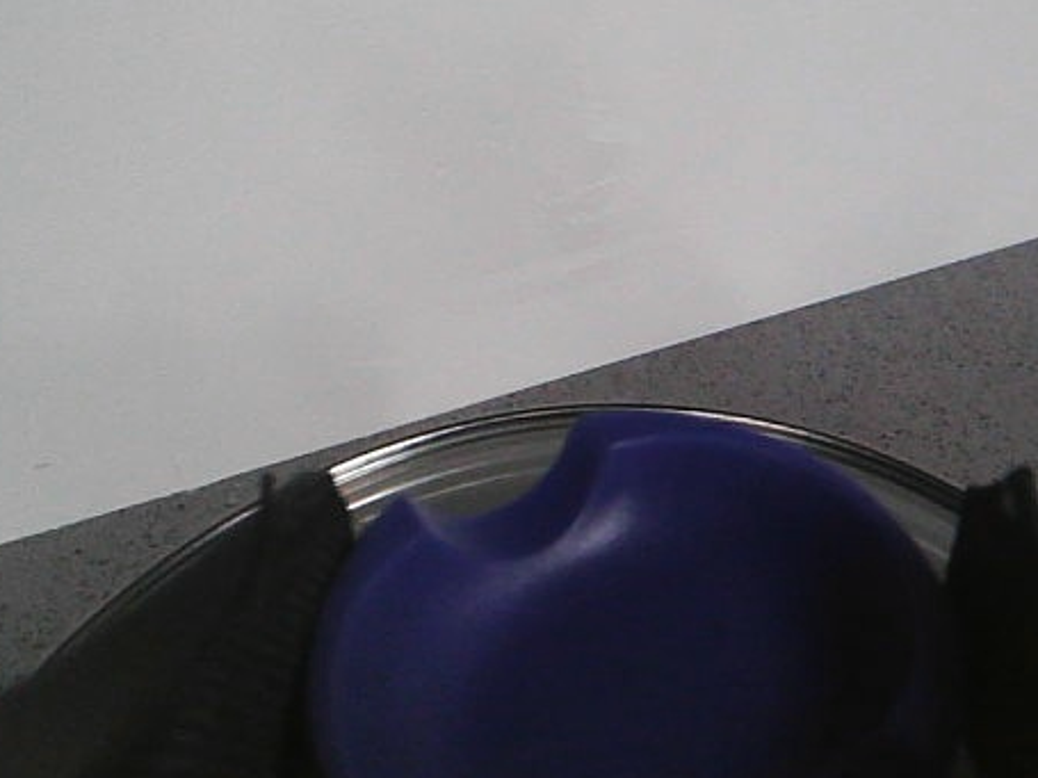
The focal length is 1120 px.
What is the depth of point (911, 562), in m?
0.11
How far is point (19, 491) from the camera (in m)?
0.36
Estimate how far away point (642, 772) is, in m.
0.10
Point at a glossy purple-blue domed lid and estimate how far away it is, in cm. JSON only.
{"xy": [692, 637], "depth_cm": 11.0}
